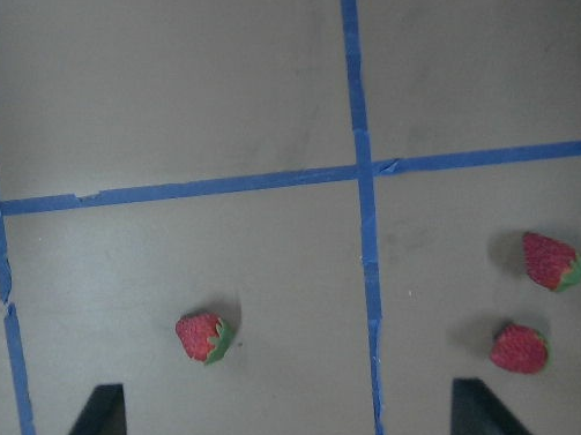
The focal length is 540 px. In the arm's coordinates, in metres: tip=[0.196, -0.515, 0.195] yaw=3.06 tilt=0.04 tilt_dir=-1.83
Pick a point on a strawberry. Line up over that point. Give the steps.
Strawberry: pixel (555, 263)
Going straight down, the gripper lands at: (263, 269)
Gap right in the picture ≈ 0.179 m
Gap up in the picture ≈ 0.005 m
Picture right, in the arm's axes = (cos(yaw), sin(yaw)) = (cos(3.06), sin(3.06)) = (-0.997, 0.082)
Picture up, in the arm's axes = (-sin(yaw), cos(yaw)) = (-0.082, -0.997)
Move = gap right × picture right + gap up × picture up = 0.179 × (-0.997, 0.082) + 0.005 × (-0.082, -0.997) = (-0.179, 0.010) m
New position = tip + move = (0.196, -0.515) + (-0.179, 0.010) = (0.017, -0.505) m
Distance to move = √((-0.179)² + 0.010²) = 0.179 m
Lined up to begin with (within 0.02 m)? 0.179 ≥ 0.02, so no
